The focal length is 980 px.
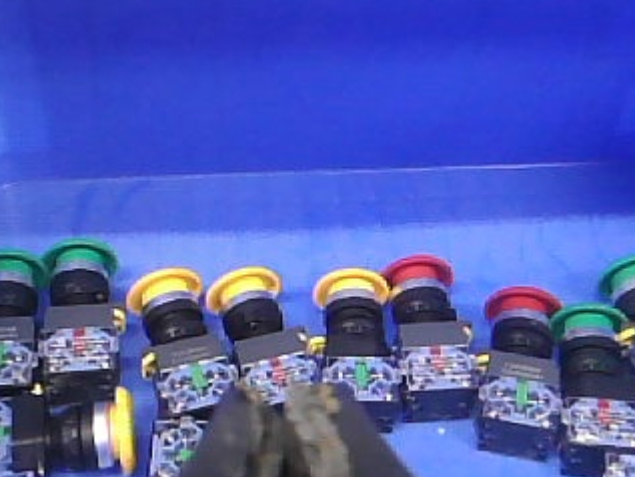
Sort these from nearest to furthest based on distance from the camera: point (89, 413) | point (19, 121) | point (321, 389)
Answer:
point (321, 389)
point (89, 413)
point (19, 121)

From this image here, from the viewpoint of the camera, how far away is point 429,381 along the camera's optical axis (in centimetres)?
45.1

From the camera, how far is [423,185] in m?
0.575

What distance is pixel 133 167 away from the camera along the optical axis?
1.812 feet

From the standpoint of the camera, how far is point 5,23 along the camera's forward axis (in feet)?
1.558

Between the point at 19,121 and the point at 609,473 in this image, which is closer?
the point at 609,473

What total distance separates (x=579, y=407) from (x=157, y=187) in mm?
258

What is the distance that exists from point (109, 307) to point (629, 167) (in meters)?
0.323

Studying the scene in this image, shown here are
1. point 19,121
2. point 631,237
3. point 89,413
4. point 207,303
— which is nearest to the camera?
point 89,413

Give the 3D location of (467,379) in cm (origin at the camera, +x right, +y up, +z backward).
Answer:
(6.8, -6.4, -45.4)

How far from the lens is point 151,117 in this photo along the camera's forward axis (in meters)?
0.528

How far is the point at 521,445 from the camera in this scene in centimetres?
45.2

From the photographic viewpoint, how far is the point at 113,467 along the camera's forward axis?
0.431m

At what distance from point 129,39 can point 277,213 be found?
12.7cm

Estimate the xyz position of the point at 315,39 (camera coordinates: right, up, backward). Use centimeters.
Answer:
(-0.1, 10.2, -50.5)

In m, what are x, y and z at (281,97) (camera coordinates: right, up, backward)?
(-0.019, 0.076, -0.529)

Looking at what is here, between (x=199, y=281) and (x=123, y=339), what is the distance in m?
0.048

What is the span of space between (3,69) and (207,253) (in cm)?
14.1

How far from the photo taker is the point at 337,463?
0.302 ft

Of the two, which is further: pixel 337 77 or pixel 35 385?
pixel 337 77

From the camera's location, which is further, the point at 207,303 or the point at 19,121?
the point at 19,121

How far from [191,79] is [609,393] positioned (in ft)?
0.843

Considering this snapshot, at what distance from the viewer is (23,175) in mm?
546
